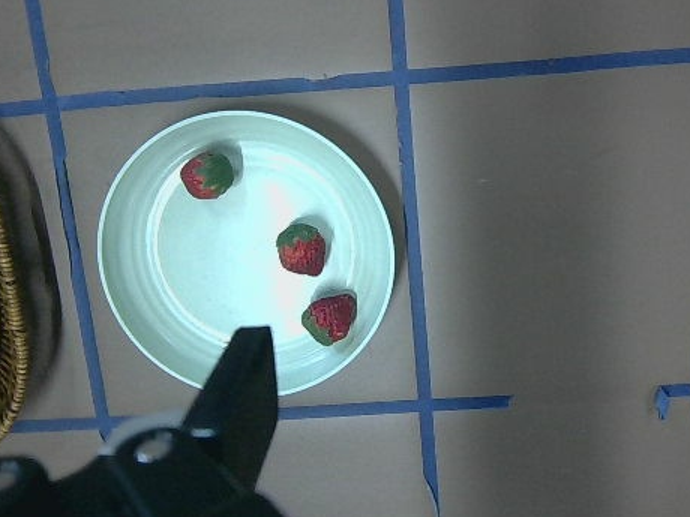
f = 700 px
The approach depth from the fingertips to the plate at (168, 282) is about 31 cm.
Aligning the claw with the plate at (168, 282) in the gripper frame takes 20 cm to the left and 10 cm down.
